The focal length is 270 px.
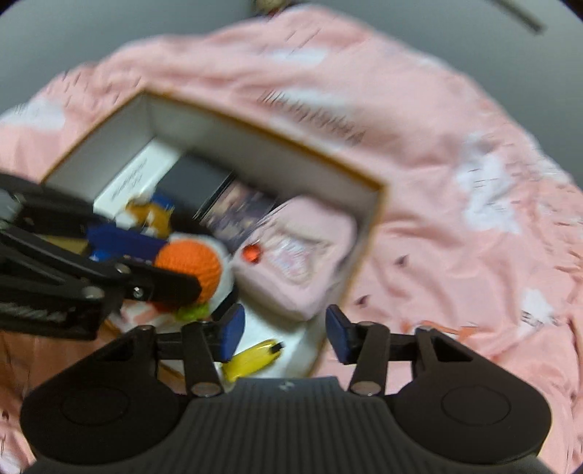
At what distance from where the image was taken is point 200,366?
0.068m

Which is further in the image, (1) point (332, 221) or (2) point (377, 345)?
(1) point (332, 221)

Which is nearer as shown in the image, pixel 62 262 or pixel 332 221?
pixel 62 262

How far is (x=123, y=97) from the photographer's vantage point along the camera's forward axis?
38.6 cm

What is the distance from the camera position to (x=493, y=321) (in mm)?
287

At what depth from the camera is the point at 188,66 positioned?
39.7 centimetres

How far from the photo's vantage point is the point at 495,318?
29.0cm

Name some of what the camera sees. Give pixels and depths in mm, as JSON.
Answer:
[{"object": "crochet toy", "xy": [189, 264], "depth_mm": 156}]

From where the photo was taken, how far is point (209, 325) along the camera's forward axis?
0.104 metres

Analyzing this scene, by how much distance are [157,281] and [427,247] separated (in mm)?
324

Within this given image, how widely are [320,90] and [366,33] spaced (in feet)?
1.659

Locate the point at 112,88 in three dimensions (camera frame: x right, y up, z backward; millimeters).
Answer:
(-344, 310, -389)

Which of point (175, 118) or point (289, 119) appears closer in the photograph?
point (175, 118)

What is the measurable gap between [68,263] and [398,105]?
435 mm

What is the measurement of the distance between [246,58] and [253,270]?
16.31 inches

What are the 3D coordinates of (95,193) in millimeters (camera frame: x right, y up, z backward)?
(-241, 66, -278)

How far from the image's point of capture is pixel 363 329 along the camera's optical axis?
102mm

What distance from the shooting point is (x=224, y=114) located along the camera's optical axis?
0.839 feet
